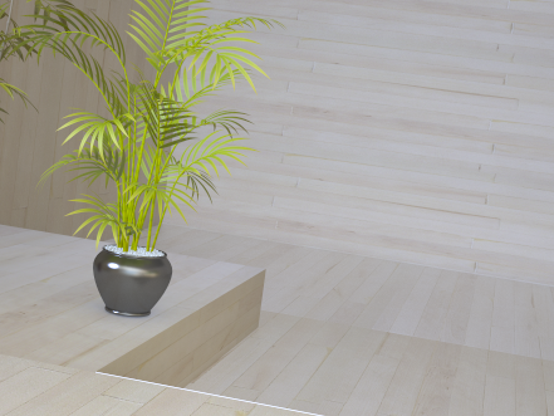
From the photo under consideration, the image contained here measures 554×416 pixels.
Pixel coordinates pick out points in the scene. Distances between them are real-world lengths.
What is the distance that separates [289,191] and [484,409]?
380 cm

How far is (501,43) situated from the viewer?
289 inches

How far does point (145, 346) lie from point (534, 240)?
462 cm

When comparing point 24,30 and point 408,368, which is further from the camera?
point 24,30

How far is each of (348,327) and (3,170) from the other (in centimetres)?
180

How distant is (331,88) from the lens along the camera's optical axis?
25.0 ft

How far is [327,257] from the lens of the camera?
24.2ft

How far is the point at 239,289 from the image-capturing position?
444 cm

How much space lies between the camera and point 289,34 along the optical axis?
764 cm

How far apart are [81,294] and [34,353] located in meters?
0.85

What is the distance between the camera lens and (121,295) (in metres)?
3.52

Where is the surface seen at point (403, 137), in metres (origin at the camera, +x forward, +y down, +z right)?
(7.53, -0.48, 0.86)

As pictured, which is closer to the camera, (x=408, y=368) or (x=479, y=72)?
(x=408, y=368)

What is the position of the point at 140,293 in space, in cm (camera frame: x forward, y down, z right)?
(352, 27, -43)

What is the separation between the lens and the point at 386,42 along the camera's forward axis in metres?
7.51

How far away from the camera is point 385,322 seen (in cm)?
543

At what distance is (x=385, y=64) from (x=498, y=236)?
4.53ft

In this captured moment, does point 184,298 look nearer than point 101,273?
No

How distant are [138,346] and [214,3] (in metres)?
4.86

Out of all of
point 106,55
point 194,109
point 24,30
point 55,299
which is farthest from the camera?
point 194,109

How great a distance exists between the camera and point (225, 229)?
7.84 m

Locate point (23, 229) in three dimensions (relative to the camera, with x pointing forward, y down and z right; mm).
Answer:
(5101, 98, -1169)

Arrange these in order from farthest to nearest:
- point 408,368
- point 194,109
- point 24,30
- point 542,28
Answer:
point 194,109 → point 542,28 → point 24,30 → point 408,368
